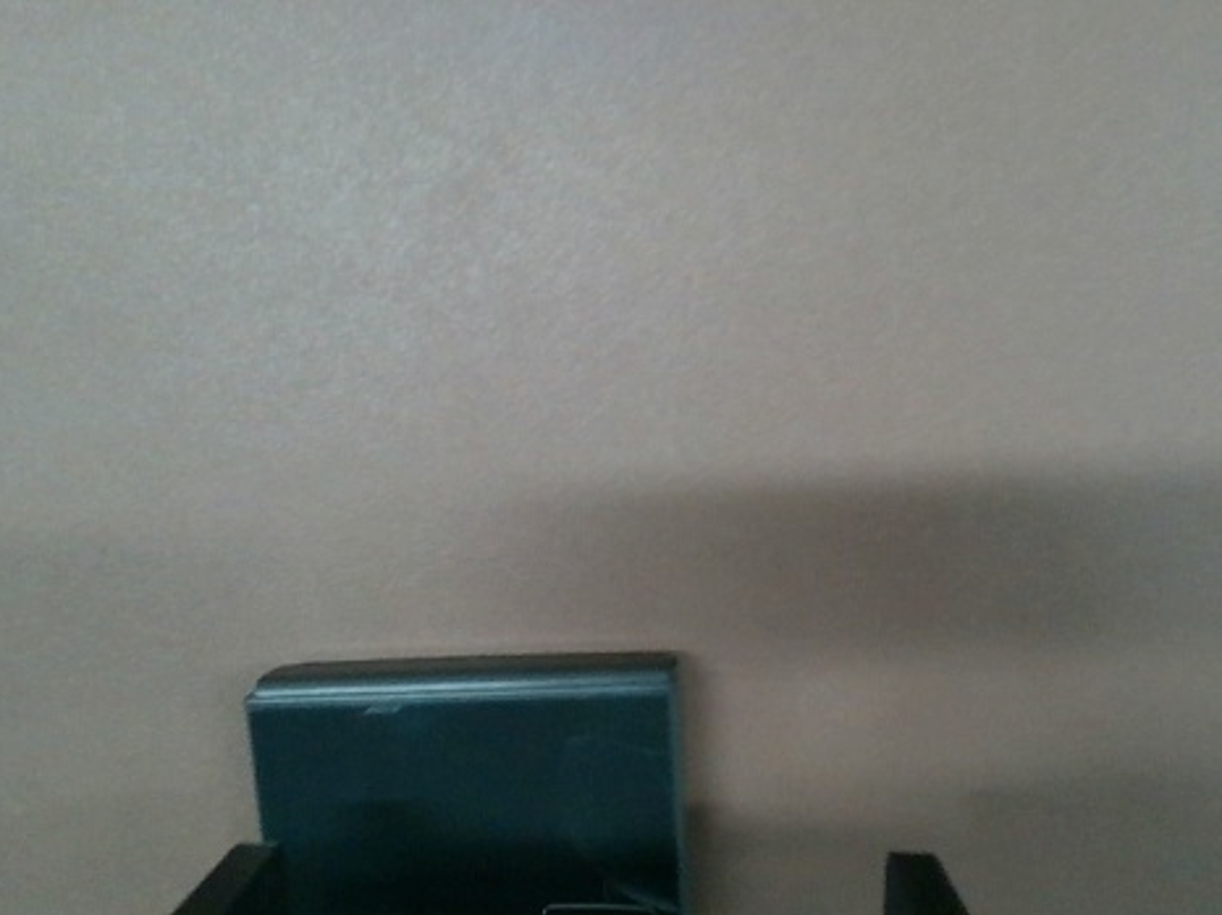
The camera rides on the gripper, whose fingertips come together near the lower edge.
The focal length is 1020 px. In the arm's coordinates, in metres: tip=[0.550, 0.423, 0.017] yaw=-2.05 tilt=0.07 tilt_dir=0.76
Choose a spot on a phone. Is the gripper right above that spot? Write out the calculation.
Phone: at (486, 871)
Spot straight below the gripper: (596, 873)
Offset right in the picture: about -0.018 m
Offset up in the picture: about 0.000 m
Picture right, in the arm's axes = (cos(yaw), sin(yaw)) = (cos(-2.05), sin(-2.05)) = (-0.461, -0.887)
Picture up, in the arm's axes = (-sin(yaw), cos(yaw)) = (0.887, -0.461)
Move = offset right * picture right + offset up * picture up = -0.018 * (-0.461, -0.887) + 0.000 * (0.887, -0.461) = (0.008, 0.016) m
Goal = tip + move = (0.550, 0.423) + (0.008, 0.016) = (0.558, 0.439) m
Distance to move = sqrt(0.008^2 + 0.016^2) = 0.018 m
Lined up (within 0.02 m)? 0.018 < 0.02, so yes
